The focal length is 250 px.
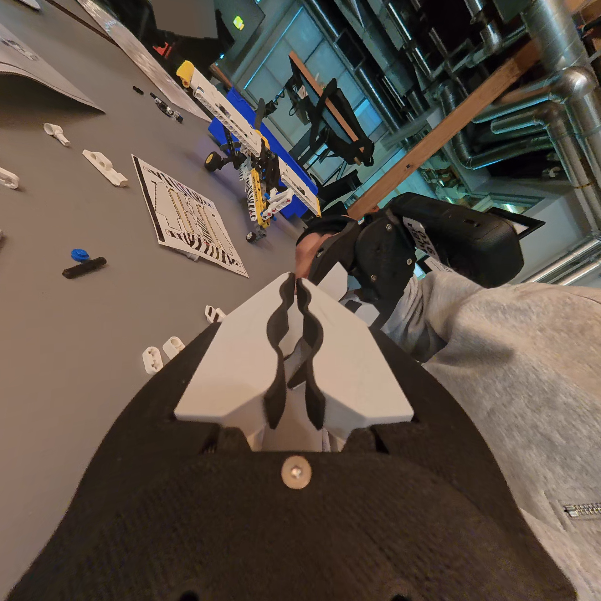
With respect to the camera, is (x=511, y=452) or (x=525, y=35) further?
(x=525, y=35)

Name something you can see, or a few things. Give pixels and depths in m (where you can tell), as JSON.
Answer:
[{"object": "open instruction booklet", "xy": [39, 78], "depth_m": 0.188}, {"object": "blue bin", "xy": [289, 160]}, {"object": "striped sticker sheet", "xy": [188, 211], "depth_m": 0.277}]

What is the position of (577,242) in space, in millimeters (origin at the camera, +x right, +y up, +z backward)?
(2902, 613, -2646)

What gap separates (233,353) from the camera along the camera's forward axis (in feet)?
0.270

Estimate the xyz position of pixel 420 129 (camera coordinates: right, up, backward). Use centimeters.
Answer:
(192.6, 275.1, -405.6)

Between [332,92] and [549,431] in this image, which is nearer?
[549,431]

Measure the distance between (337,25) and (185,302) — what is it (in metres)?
7.203

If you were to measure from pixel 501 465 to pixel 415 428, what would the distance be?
0.739ft

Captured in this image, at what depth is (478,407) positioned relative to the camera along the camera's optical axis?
246 millimetres

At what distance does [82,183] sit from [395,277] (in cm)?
25.7

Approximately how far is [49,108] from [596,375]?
510 mm

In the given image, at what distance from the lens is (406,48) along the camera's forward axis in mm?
3621

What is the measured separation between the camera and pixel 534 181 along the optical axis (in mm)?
3050

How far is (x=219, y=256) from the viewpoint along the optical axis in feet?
0.861

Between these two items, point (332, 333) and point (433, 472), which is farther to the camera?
point (332, 333)

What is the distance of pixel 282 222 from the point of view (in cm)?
59.9

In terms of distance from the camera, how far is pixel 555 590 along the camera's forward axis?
0.040 m

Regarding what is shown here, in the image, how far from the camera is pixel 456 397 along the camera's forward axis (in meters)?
0.270
